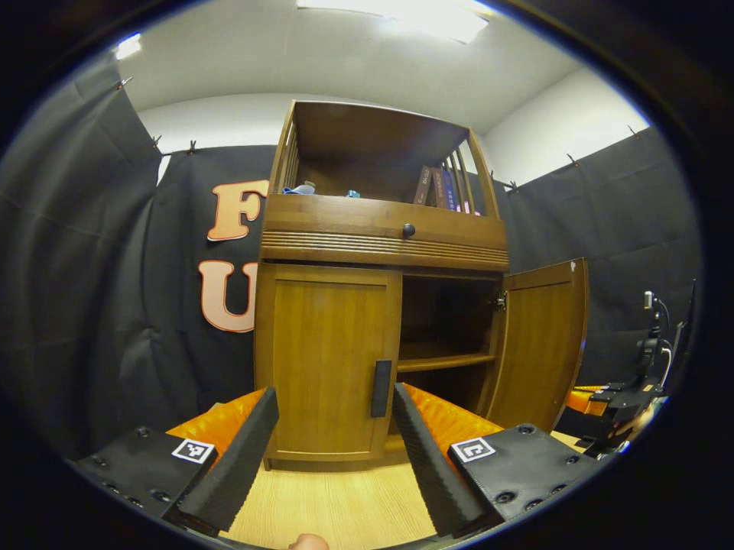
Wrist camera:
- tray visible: Nope.
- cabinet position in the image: column 377, row 228
